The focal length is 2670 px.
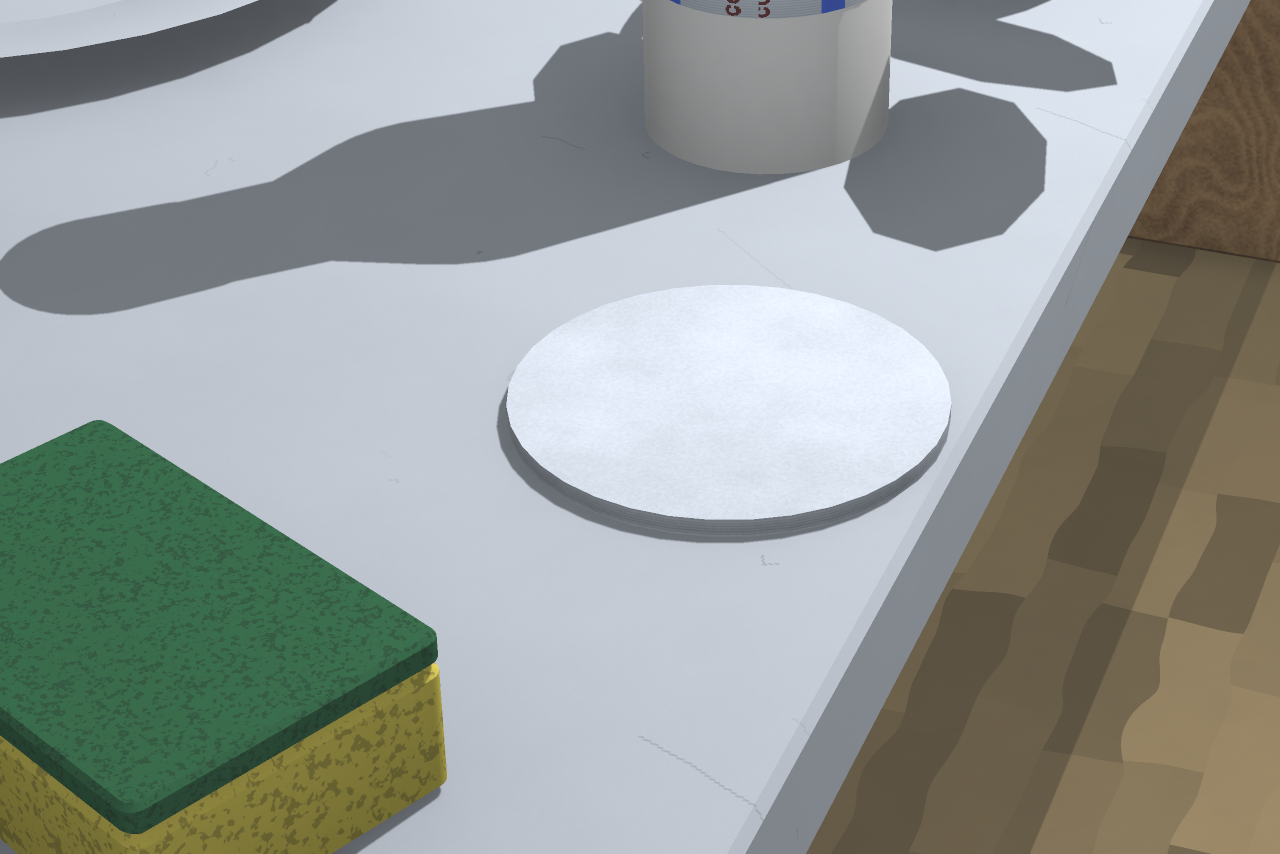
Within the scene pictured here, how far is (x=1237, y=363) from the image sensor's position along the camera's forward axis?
189.9 cm

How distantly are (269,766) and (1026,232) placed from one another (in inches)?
10.26

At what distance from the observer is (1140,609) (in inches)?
65.16

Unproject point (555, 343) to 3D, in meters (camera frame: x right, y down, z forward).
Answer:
(-0.018, -0.018, 0.561)

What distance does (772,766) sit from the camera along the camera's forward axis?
0.45 meters

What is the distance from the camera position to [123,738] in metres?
0.41

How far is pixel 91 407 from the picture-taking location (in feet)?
1.81

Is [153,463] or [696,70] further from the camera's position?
[696,70]

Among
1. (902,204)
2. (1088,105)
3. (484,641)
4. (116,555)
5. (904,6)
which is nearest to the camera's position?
(116,555)

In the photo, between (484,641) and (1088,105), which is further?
(1088,105)

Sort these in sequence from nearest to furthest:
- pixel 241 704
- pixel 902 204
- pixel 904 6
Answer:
pixel 241 704
pixel 902 204
pixel 904 6

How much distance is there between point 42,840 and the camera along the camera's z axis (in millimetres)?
422

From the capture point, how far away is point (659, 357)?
1.823ft

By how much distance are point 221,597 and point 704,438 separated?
124 mm

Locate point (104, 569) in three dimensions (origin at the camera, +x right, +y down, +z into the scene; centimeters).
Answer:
(-8.9, 2.4, 44.6)

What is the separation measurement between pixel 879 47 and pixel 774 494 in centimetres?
16.1

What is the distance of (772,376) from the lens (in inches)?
21.59

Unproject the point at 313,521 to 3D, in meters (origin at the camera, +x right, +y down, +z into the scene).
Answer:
(-0.063, 0.018, 0.514)

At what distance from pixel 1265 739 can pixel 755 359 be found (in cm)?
106.7

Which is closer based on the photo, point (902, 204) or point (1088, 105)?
point (902, 204)

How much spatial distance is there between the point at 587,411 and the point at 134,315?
0.365ft

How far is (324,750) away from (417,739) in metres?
0.02

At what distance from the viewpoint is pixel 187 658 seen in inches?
16.74
